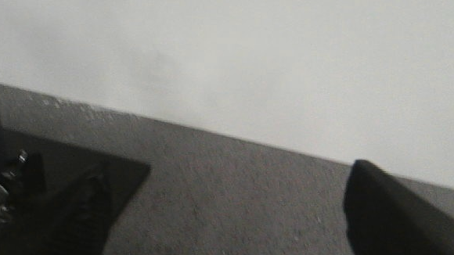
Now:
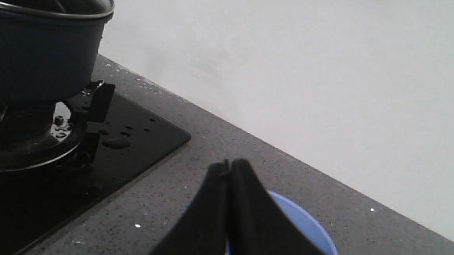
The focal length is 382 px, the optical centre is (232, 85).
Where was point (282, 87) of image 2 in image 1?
[235, 79]
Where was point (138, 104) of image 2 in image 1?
[85, 146]
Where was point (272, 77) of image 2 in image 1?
[221, 72]
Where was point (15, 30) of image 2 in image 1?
out of view
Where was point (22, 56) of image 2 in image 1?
out of view
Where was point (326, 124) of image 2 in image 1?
[291, 105]
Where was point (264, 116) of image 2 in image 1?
[225, 113]
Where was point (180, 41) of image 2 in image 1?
[112, 56]
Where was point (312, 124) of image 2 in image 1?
[277, 109]
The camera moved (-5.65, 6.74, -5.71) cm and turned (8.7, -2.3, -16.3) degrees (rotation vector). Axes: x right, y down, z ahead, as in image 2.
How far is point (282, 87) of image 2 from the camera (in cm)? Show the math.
In image 1: (235, 79)
Lens distortion: small
With the camera's turn undone = (235, 79) rotated by (-8.7, 2.3, 16.3) degrees = (244, 140)
Parallax in y = 140 - 87 = 53 px
Pixels from centre = 140 - 85 = 55 px
Depth = (focal length * move down - pixels from centre * move ahead) / parallax = (382 * 6.74 - 55 * (-5.71)) / 53 = (2574.68 - (-314.05)) / 53 = 2888.73 / 53 = 54.5 cm
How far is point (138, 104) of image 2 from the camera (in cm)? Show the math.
In image 1: (85, 146)
Lens distortion: small
With the camera's turn undone = (85, 146) rotated by (-8.7, 2.3, 16.3) degrees = (79, 162)
Parallax in x = 79 - 138 = -59 px
Pixels from centre = 79 - 232 = -153 px
Depth = (focal length * move right - pixels from centre * move ahead) / parallax = (382 * (-5.65) - (-153) * (-5.71)) / (-59) = (-2158.3 - 873.63) / (-59) = -3031.93 / (-59) = 51.4 cm
